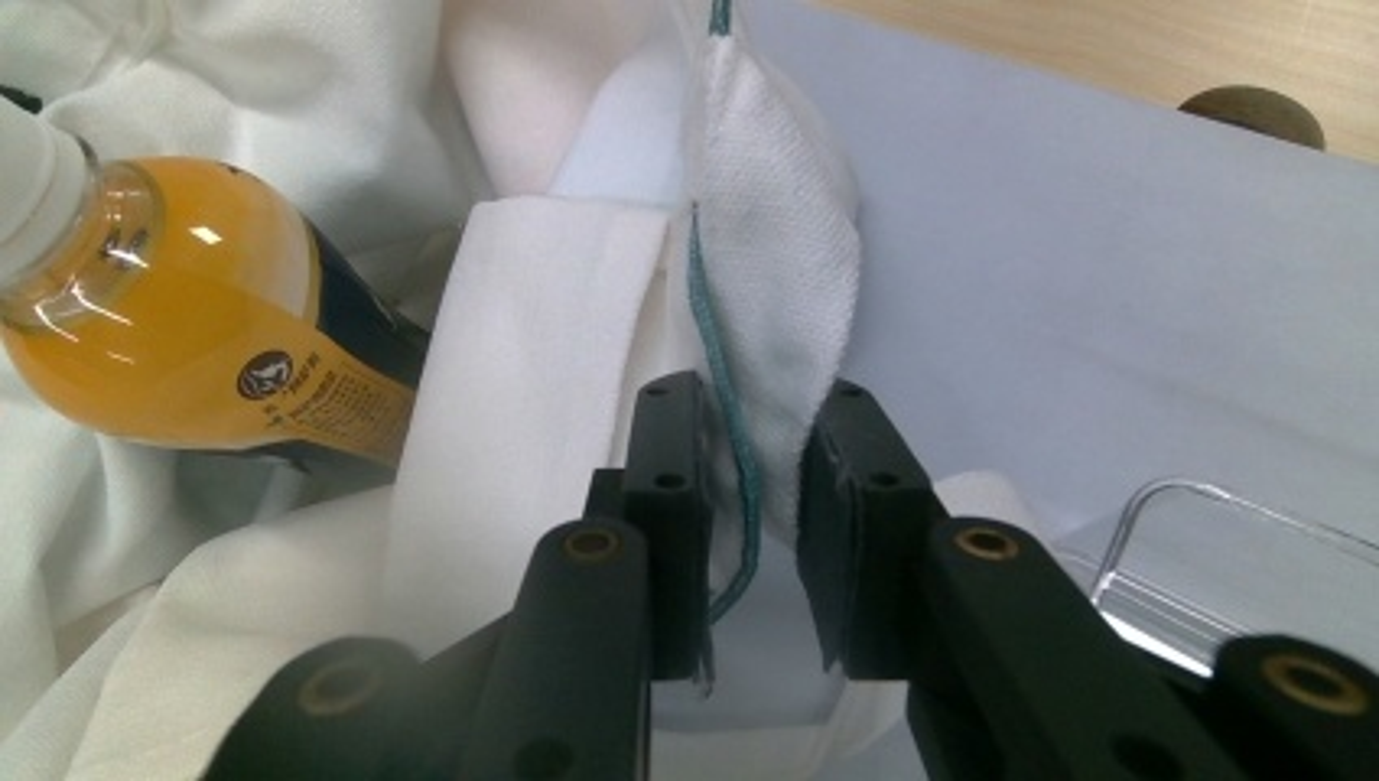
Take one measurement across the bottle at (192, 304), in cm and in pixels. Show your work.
Real size ≈ 5.7 cm
Edge pixels: (153, 443), (232, 168)
Size in the image = √((232 − 153)² + (443 − 168)²) = 286 px
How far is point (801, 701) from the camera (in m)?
0.20
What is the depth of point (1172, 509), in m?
0.20
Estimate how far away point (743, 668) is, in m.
0.21
